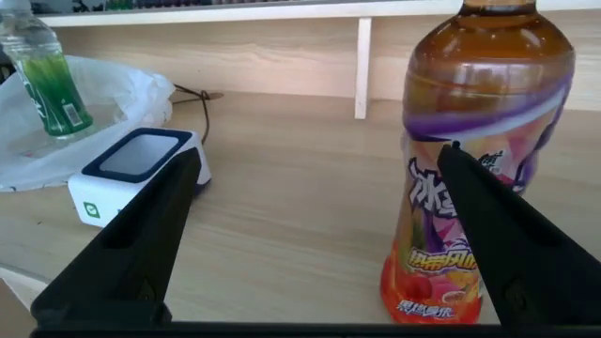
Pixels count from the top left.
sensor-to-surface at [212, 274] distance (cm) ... 27
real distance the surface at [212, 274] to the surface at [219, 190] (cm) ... 13
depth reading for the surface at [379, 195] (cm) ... 35
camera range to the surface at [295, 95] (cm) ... 65
